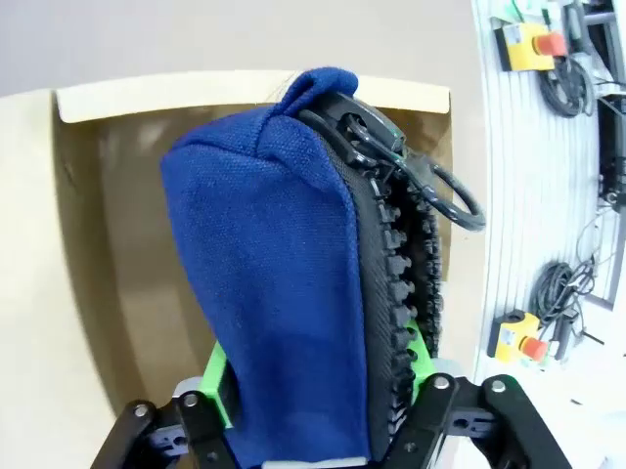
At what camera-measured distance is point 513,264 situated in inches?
21.68

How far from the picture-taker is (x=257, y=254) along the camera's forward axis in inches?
3.92

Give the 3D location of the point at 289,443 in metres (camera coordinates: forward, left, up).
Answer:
(0.113, 0.009, -0.073)

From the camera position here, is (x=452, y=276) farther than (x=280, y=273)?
Yes

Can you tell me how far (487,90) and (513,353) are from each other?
1.423ft

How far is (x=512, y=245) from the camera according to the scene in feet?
1.772

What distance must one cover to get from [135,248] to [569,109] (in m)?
0.700

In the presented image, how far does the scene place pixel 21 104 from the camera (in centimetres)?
9.1

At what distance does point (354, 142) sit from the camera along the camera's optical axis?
0.320 feet

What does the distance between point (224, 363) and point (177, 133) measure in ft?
0.461

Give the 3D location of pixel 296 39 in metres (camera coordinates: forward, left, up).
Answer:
(0.208, 0.011, 0.133)

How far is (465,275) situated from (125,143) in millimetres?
301

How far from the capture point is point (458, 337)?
1.095 feet

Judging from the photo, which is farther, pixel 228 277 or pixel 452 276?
pixel 452 276

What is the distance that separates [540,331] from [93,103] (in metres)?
0.754

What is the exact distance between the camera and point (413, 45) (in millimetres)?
243

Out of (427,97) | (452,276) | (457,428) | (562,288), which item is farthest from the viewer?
(562,288)

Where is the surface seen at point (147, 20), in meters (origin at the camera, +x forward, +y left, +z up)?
(0.168, 0.100, 0.133)

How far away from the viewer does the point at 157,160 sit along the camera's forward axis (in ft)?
0.626

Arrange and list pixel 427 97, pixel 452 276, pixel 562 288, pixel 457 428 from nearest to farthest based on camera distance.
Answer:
pixel 457 428
pixel 427 97
pixel 452 276
pixel 562 288

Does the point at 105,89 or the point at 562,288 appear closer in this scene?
the point at 105,89

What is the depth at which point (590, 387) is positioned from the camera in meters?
0.495

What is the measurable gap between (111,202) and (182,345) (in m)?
0.106
